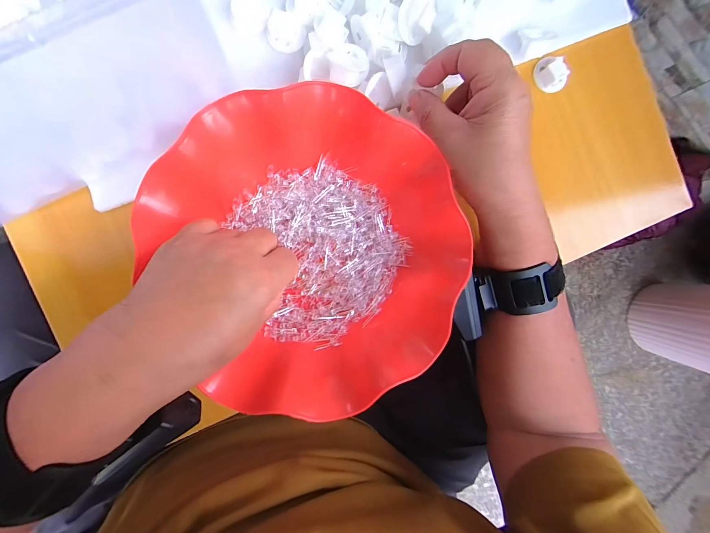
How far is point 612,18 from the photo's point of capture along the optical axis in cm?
28.9

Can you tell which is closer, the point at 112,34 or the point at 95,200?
the point at 112,34

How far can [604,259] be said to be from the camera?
0.849 metres

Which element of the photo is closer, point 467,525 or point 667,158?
point 467,525

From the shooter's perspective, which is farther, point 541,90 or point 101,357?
point 541,90

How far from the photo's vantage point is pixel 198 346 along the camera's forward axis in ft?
0.528

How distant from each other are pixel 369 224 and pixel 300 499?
219mm

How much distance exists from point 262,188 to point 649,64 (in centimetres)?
101.6

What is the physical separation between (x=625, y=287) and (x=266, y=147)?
1.041 m

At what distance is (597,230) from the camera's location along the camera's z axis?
0.969 feet

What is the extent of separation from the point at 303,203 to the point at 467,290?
15.3cm

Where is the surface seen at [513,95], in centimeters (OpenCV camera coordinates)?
(9.9, -10.7, 18.9)

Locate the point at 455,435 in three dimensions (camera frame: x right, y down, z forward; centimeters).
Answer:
(11.1, 18.6, 33.2)

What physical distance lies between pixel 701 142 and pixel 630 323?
502 millimetres

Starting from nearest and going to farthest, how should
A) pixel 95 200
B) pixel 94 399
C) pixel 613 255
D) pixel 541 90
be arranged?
1. pixel 94 399
2. pixel 95 200
3. pixel 541 90
4. pixel 613 255

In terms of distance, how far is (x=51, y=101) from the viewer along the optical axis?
0.217 metres

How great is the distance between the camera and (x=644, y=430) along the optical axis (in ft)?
2.714

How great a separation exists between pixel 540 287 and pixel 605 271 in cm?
84.5

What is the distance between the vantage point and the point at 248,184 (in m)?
0.251

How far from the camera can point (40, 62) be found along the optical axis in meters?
0.207

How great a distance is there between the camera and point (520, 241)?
0.697ft

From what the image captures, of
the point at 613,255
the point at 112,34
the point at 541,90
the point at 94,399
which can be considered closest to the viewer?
the point at 94,399

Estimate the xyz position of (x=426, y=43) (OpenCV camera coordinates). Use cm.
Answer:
(6.2, -19.3, 26.1)
